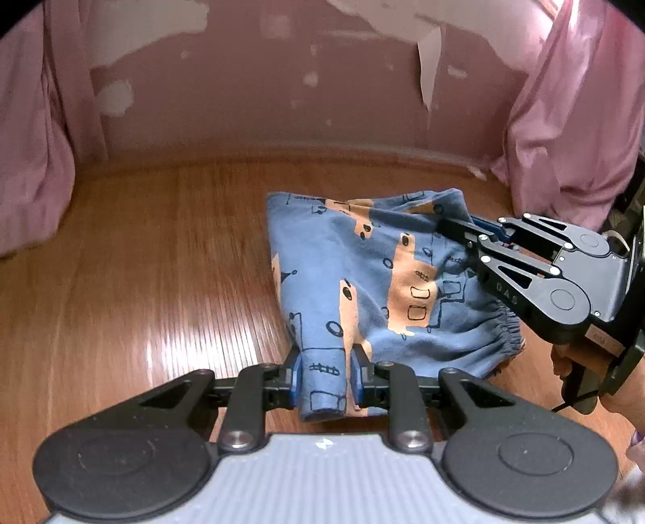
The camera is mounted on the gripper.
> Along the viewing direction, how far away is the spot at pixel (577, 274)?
~16.0 cm.
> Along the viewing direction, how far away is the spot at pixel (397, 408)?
~7.4 cm.
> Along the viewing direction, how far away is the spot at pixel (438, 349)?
~19.3 cm.
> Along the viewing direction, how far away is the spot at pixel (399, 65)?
~46.3 cm.
